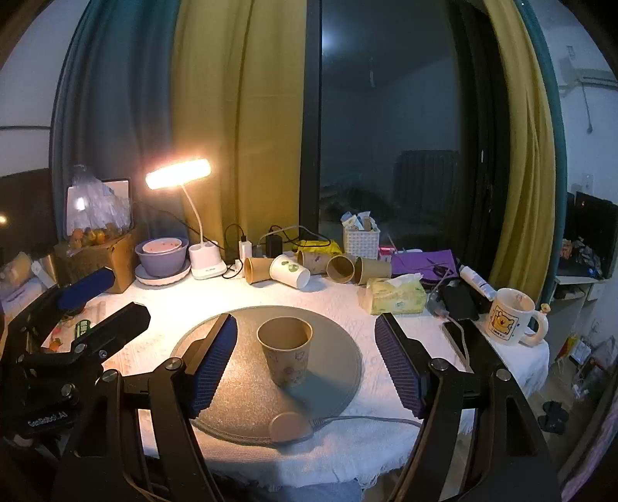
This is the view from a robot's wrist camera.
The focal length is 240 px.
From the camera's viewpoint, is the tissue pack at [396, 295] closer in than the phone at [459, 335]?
No
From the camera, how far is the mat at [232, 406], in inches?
Approx. 10.1 inches
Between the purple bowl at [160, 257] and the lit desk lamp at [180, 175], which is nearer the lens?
The lit desk lamp
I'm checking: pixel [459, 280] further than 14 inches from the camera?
Yes
